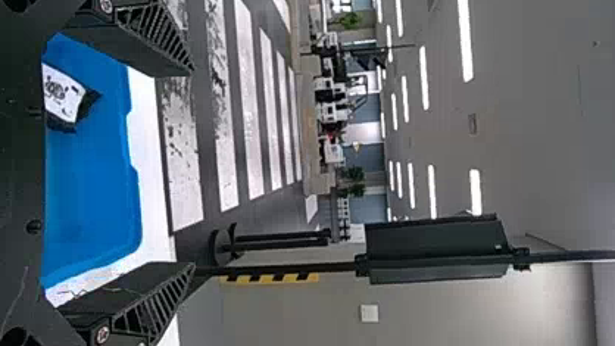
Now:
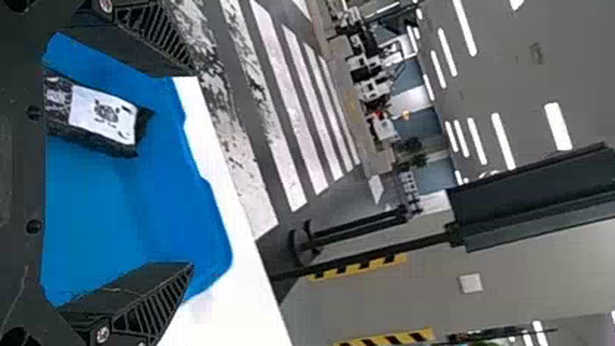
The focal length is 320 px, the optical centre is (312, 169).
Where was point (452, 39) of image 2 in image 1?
[411, 88]
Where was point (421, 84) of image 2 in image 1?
[377, 121]
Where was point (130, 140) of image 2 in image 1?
[71, 118]
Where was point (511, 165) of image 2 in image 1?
[433, 215]
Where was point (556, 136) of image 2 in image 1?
[473, 199]
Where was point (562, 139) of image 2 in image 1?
[477, 202]
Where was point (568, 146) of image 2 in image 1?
[479, 210]
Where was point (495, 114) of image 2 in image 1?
[431, 165]
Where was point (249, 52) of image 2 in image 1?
[220, 45]
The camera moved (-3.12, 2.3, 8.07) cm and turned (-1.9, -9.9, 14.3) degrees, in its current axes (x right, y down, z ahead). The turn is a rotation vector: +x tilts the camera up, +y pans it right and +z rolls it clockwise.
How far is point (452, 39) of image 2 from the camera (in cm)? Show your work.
Match in image 1: (411, 88)
Lens distortion: small
Corrected for the turn = (411, 88) rotated by (1.9, 9.9, -14.3) degrees = (449, 40)
Shift in x = 449 - 452 = -3 px, too small to triangulate
Depth ~ 723.8 cm
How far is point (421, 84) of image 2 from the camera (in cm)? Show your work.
Match in image 1: (377, 121)
Lens distortion: small
Corrected for the turn = (377, 121) rotated by (1.9, 9.9, -14.3) degrees = (421, 85)
Shift in y = 85 - 84 = 1 px, too small to triangulate
Depth ~ 1312.5 cm
